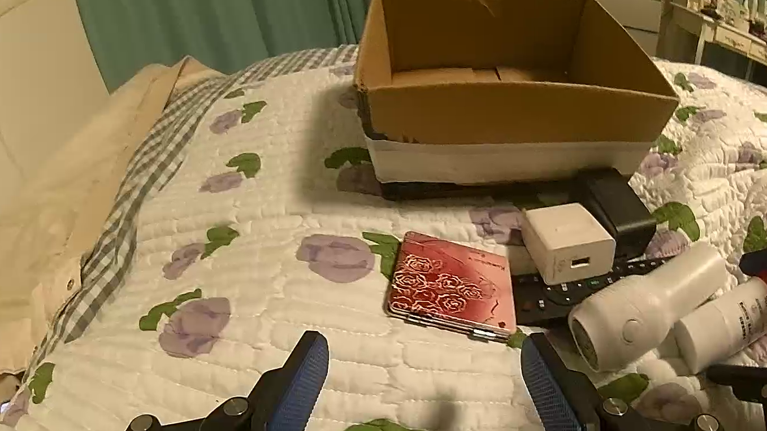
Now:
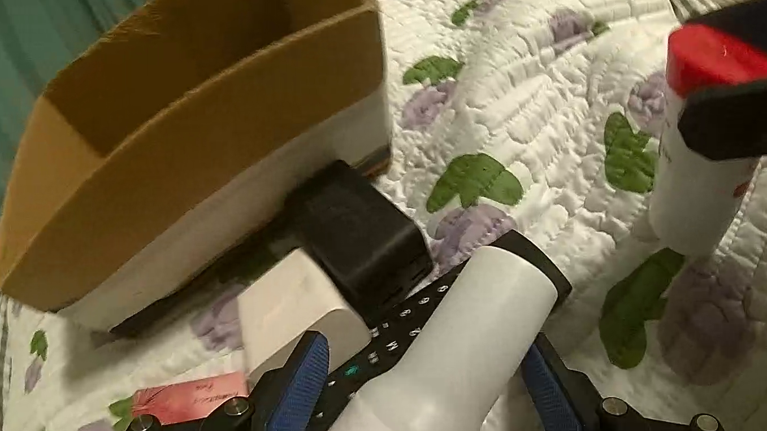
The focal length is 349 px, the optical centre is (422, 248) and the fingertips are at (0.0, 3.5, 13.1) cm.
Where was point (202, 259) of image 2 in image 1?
[501, 176]
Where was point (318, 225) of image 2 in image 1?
[601, 194]
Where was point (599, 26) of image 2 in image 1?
[764, 163]
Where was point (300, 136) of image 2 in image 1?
[597, 142]
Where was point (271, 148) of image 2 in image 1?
[578, 139]
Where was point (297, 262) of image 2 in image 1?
[580, 208]
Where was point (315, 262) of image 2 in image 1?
[591, 213]
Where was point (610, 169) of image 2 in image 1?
[746, 244]
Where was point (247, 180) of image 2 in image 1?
[556, 148]
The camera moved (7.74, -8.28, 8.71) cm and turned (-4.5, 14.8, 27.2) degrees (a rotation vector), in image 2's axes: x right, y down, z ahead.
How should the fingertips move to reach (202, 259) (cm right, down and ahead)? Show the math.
Match in image 1: (501, 176)
Lens distortion: too large to triangulate
Depth by eye ≈ 15.1 cm
Right of the camera ≈ -11.2 cm
Down from the camera ≈ 0.5 cm
Offset = (right, down, depth) - fingertips = (-11.2, 0.5, 15.1) - (0.0, 3.5, 13.1) = (-11.2, -3.0, 2.0) cm
Between the fingers? no
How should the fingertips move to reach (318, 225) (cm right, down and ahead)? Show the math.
Match in image 1: (601, 194)
Lens distortion: too large to triangulate
Depth by eye ≈ 14.6 cm
Right of the camera ≈ -4.5 cm
Down from the camera ≈ -1.0 cm
Offset = (right, down, depth) - fingertips = (-4.5, -1.0, 14.6) - (0.0, 3.5, 13.1) = (-4.5, -4.5, 1.5) cm
Between the fingers? no
